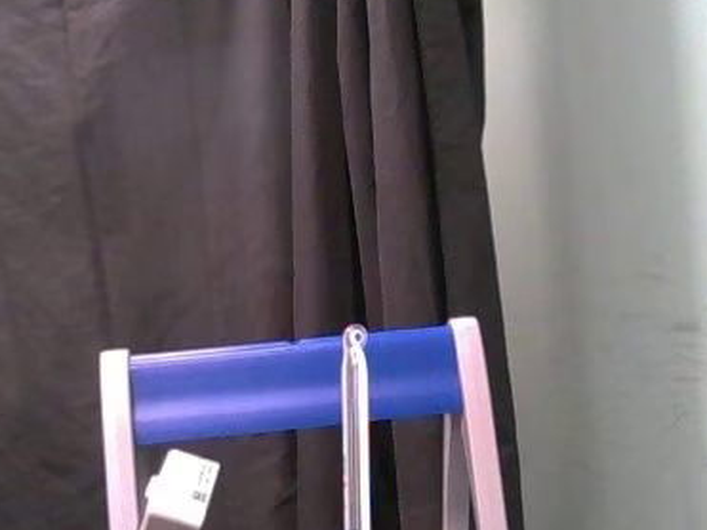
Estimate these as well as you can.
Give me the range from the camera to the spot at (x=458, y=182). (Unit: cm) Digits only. 95.2
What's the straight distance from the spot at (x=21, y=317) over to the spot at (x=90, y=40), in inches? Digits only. 18.9
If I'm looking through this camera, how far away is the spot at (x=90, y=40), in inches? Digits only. 49.0
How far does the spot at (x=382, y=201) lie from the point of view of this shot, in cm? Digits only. 96.3
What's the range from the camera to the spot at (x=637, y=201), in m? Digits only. 1.036
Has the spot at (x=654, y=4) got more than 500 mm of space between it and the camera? Yes.
